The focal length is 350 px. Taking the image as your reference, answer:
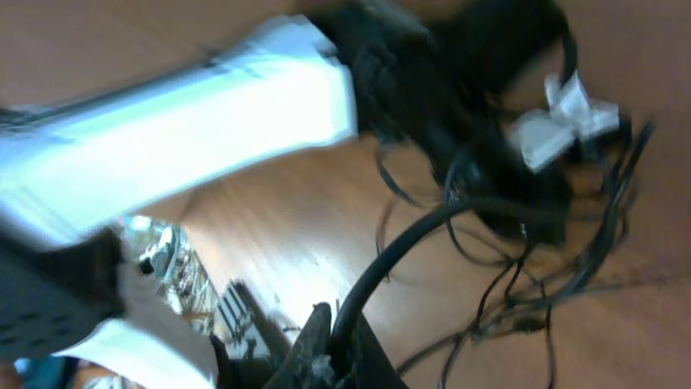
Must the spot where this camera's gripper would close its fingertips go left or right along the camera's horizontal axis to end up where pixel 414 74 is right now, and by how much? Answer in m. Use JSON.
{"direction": "right", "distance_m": 0.039}

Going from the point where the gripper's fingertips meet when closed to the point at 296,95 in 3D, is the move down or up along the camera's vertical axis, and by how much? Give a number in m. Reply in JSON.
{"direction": "up", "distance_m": 0.086}

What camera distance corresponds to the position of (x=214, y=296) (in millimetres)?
694

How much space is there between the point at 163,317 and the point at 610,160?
1.430 ft

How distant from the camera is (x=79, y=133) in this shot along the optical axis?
0.541 feet

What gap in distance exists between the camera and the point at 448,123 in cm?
22.8

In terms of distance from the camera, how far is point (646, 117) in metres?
0.32

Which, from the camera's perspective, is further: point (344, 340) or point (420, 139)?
point (420, 139)

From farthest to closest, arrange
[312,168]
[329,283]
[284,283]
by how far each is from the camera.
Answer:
[312,168] > [284,283] > [329,283]

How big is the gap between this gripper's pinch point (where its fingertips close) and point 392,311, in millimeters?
358

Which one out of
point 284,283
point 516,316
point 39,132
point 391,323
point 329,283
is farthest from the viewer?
point 284,283

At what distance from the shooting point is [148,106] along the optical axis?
0.559 feet

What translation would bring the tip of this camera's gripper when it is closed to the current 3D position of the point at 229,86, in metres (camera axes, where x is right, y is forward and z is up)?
(-0.056, 0.080, 0.088)

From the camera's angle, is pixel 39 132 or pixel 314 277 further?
pixel 314 277

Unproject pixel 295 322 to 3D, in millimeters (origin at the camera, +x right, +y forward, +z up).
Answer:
(-71, 530, -196)

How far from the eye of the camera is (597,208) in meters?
0.32

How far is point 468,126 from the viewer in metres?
0.24

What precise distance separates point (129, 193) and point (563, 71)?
0.41m

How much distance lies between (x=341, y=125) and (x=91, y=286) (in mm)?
180

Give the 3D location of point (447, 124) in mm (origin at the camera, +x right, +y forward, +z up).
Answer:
(68, 228, 45)

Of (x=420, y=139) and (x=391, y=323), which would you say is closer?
(x=420, y=139)

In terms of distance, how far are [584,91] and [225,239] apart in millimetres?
652

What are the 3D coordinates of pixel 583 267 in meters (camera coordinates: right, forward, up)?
(0.219, 0.315, -0.067)

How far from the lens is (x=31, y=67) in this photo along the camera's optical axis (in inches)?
25.75

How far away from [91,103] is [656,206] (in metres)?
0.42

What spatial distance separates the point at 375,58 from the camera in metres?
0.18

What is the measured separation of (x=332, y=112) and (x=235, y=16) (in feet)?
2.48
